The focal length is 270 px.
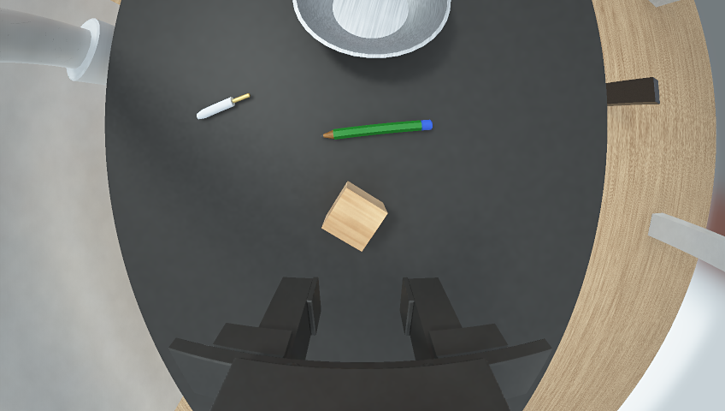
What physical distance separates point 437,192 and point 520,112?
4.78 inches

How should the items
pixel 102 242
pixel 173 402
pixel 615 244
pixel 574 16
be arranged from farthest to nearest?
pixel 615 244, pixel 173 402, pixel 102 242, pixel 574 16

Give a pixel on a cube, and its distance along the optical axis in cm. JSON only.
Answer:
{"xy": [355, 217], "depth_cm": 20.5}

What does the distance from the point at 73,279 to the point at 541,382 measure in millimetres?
2630

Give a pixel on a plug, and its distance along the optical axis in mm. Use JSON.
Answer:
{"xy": [221, 106], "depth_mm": 208}

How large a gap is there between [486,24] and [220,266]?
374 mm

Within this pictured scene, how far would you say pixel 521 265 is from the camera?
0.262 metres

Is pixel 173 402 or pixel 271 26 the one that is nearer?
pixel 271 26

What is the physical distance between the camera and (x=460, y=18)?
20.2cm

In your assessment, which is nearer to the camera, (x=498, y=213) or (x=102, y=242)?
(x=498, y=213)

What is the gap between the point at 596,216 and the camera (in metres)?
0.253

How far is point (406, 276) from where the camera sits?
25.9 centimetres

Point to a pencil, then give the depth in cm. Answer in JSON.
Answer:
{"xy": [379, 129], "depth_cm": 21.8}

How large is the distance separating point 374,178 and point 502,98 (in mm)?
151

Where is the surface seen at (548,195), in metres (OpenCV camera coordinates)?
(0.205, -0.011, 0.245)

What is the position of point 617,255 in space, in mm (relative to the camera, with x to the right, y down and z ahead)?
(1773, 347, 1222)

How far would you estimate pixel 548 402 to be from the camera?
5.138 feet

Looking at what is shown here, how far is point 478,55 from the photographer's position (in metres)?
0.211

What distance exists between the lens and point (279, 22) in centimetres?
20.0

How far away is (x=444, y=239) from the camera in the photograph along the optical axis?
252 mm
